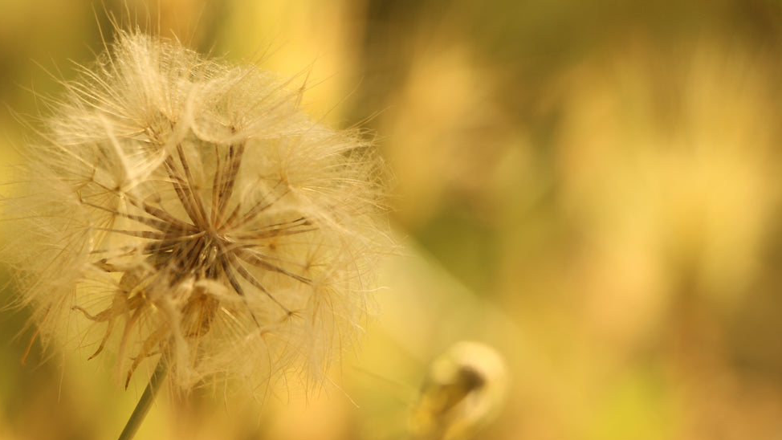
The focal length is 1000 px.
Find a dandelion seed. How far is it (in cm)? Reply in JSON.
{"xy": [195, 219], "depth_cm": 12.7}
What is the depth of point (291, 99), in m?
0.14
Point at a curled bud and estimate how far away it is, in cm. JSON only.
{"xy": [460, 393], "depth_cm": 15.9}
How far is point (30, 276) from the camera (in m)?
0.13
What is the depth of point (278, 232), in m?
0.13
